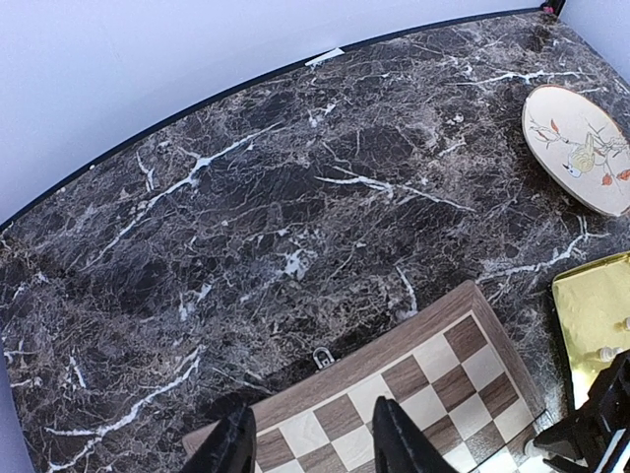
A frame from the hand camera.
The fingertips would draw level with the brown-and-tan checked wooden board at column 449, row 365 after a forward move of 4.8 inches.
Taken left-right from the claw, the brown-and-tan checked wooden board is located 4.5 inches to the right.
